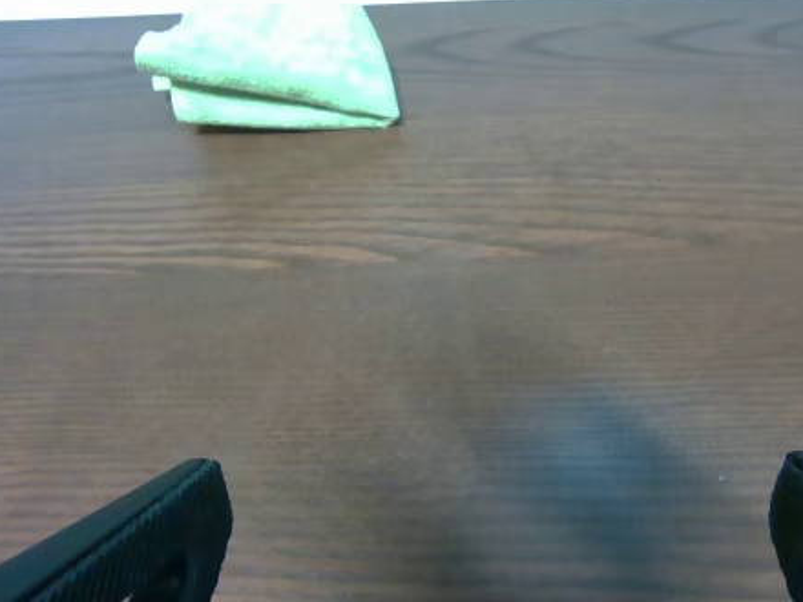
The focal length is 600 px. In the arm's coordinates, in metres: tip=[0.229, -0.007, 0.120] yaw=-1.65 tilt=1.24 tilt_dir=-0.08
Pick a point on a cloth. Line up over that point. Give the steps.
Cloth: at (272, 66)
Spot straight below the gripper: below the image
Offset right in the image ~ -0.138 m
Offset up in the image ~ 0.312 m
Image right, in the arm's axes = (cos(yaw), sin(yaw)) = (cos(-1.65), sin(-1.65)) = (-0.079, -0.997)
Image up, in the arm's axes = (-sin(yaw), cos(yaw)) = (0.997, -0.079)
Move = offset right * image right + offset up * image up = -0.138 * (-0.079, -0.997) + 0.312 * (0.997, -0.079) = (0.322, 0.113) m
Target = tip + move = (0.229, -0.007) + (0.322, 0.113) = (0.551, 0.106) m
Length of the move = sqrt(0.322**2 + 0.113**2) = 0.341 m
Lined up before moving (within 0.02 m)? 0.341 >= 0.02, so no
